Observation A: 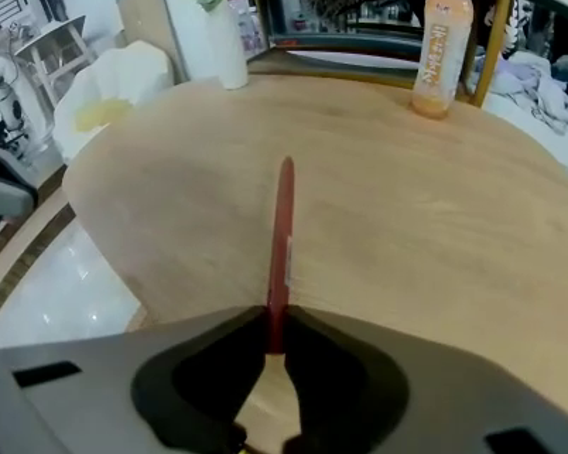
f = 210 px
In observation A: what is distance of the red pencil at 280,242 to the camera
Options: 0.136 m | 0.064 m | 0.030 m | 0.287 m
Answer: 0.136 m
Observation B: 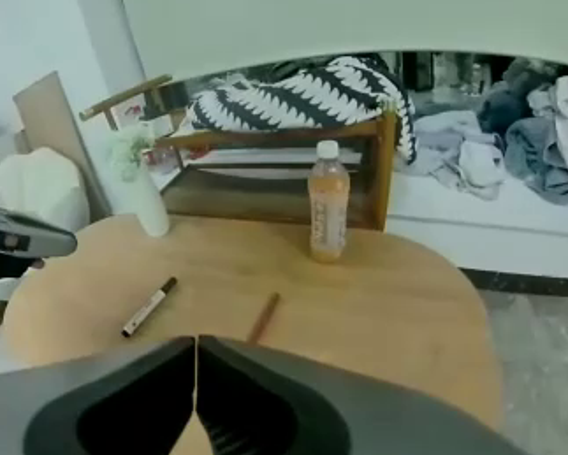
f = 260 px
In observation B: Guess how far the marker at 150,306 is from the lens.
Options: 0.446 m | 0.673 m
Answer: 0.446 m
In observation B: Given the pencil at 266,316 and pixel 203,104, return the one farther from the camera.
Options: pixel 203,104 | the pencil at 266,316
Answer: pixel 203,104
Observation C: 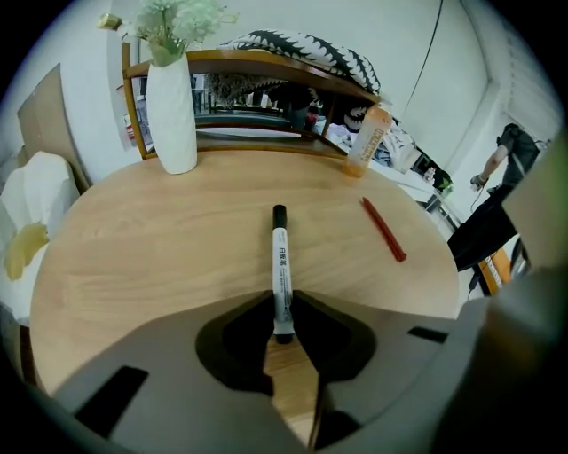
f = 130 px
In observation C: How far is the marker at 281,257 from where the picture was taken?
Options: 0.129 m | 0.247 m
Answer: 0.129 m
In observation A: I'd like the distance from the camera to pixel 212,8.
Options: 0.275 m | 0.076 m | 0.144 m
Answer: 0.275 m
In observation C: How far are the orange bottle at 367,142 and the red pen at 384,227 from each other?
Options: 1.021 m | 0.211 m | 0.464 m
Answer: 0.211 m
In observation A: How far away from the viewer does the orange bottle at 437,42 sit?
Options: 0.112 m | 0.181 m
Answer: 0.181 m
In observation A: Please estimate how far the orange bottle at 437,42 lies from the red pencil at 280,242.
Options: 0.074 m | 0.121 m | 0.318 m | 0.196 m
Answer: 0.318 m
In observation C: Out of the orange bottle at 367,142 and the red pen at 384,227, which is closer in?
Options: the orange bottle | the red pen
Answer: the red pen
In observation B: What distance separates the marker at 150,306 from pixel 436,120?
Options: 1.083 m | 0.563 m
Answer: 1.083 m
